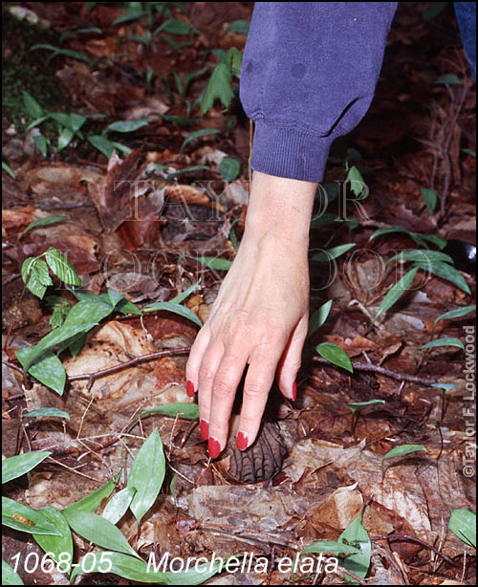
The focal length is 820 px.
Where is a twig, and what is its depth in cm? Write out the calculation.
Location: (382, 372)
Edge pixels: (313, 358), (436, 381)
Size in pixels = √((436 - 313)² + (381 - 358)²) = 125 px
Real size ≈ 10.2 cm
Depth = focal length · real size / size in pixels = 820 · 10.2 / 125 = 66.9 cm
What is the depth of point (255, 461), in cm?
57.2
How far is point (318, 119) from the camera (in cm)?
55.2
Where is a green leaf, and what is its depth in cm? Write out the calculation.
Location: (146, 474)
Edge pixels: (138, 523), (156, 428)
Size in pixels = √((156 - 138)² + (523 - 428)²) = 97 px
Real size ≈ 6.3 cm
Depth = focal length · real size / size in pixels = 820 · 6.3 / 97 = 53.3 cm
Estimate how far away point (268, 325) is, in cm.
54.9
